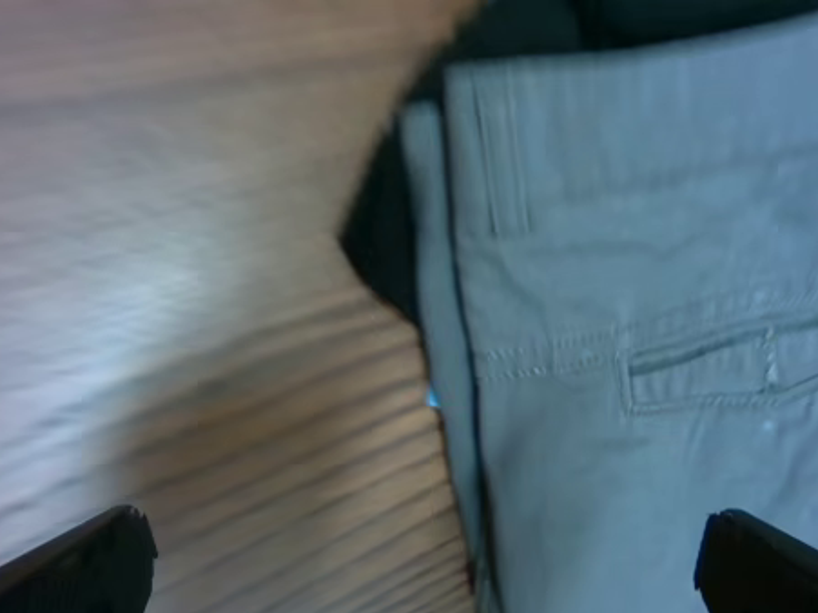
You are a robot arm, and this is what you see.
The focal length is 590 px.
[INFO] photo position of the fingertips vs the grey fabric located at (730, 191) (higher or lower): lower
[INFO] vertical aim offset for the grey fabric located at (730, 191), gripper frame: 0.03 m up
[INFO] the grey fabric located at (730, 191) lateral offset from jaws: 0.10 m right
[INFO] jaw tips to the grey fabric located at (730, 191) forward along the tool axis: 0.13 m
